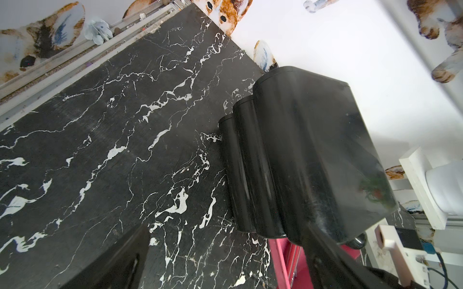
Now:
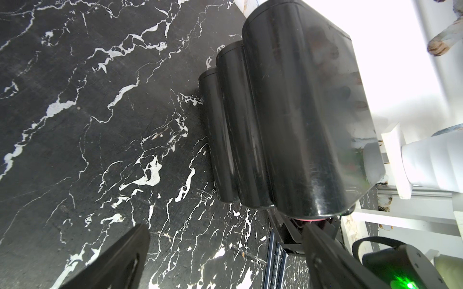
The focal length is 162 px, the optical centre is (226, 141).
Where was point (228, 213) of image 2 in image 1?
[247, 240]
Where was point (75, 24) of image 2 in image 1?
[128, 90]
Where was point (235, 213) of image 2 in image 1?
[254, 241]
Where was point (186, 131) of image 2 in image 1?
[208, 165]
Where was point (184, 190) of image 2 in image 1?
[207, 217]
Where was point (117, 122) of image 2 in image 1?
[155, 160]
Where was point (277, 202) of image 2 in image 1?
[288, 232]
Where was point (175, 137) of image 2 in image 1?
[199, 170]
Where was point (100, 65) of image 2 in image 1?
[143, 117]
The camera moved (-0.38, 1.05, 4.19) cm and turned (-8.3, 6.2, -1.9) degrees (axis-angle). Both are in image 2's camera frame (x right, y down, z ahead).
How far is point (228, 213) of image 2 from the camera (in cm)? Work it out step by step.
Match in image 1: (247, 240)
Lens distortion: small, but non-square pixels can throw off triangulation
Estimated depth ≈ 28.1 cm
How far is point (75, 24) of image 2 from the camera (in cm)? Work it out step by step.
Match in image 1: (128, 90)
Lens distortion: small, but non-square pixels can throw off triangulation
Estimated depth ≈ 20.6 cm
